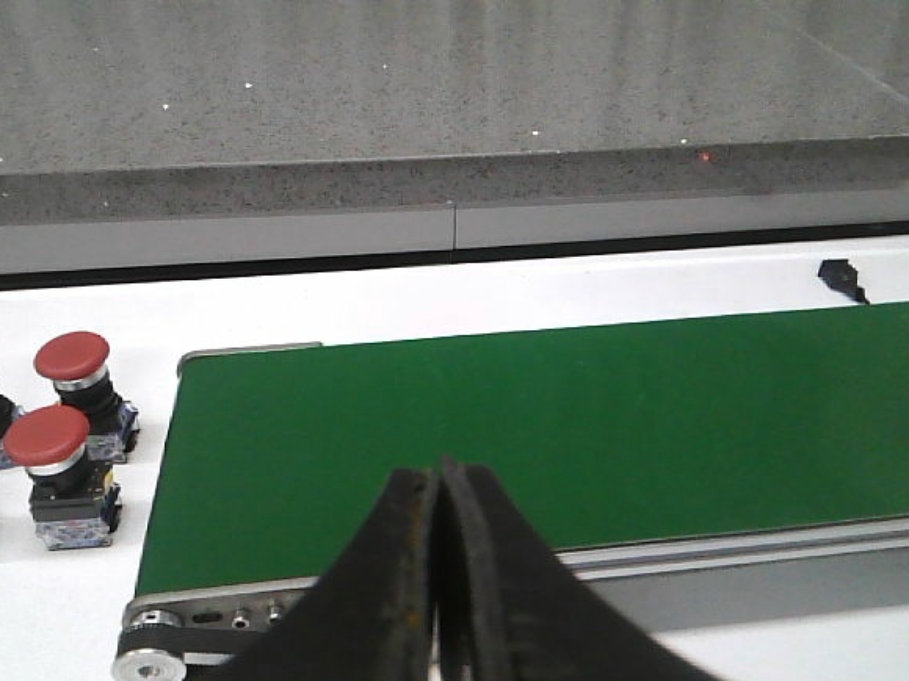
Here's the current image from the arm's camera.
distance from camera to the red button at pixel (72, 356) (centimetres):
41.6
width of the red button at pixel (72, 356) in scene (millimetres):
37
